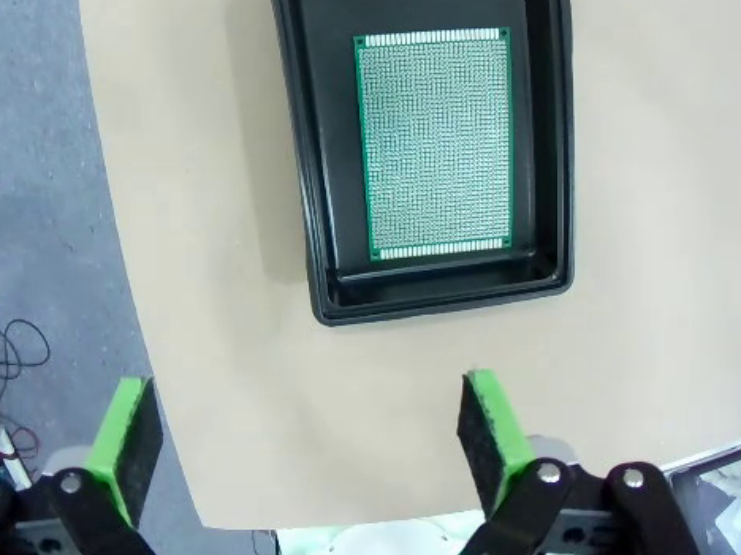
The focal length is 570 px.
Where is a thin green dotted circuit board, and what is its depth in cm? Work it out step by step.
Position in the image: (433, 89)
Opposite edges: (430, 31), (448, 254)
Apparent size = √((448 - 430)² + (254 - 31)²) = 224 px
Real size ≈ 12.0 cm
Depth = focal length · real size / apparent size = 570 · 12.0 / 224 = 30.5 cm
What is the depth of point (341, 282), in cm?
30.5
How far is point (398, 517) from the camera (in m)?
0.379
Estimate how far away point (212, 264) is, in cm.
31.5
